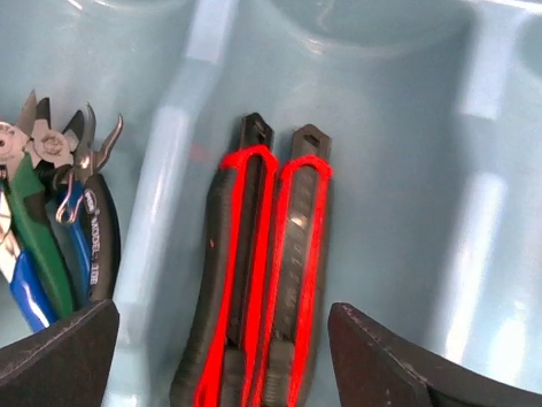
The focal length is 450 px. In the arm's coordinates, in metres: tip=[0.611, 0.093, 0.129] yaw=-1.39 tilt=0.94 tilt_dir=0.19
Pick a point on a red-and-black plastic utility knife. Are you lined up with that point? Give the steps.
Red-and-black plastic utility knife: at (217, 360)
Spot straight below the gripper: (227, 306)
Gap right in the image ≈ -0.004 m
Gap up in the image ≈ -0.024 m
Image right, in the arm's axes = (cos(yaw), sin(yaw)) = (cos(-1.39), sin(-1.39)) = (0.180, -0.984)
Image up, in the arm's axes = (-sin(yaw), cos(yaw)) = (0.984, 0.180)
Move = gap right * image right + gap up * image up = -0.004 * (0.180, -0.984) + (-0.024) * (0.984, 0.180) = (-0.024, 0.000) m
Goal = tip + move = (0.611, 0.093) + (-0.024, 0.000) = (0.587, 0.093) m
Length of the move = sqrt((-0.024)^2 + 0.000^2) = 0.024 m
Lined up (within 0.02 m)? 0.024 >= 0.02, so no
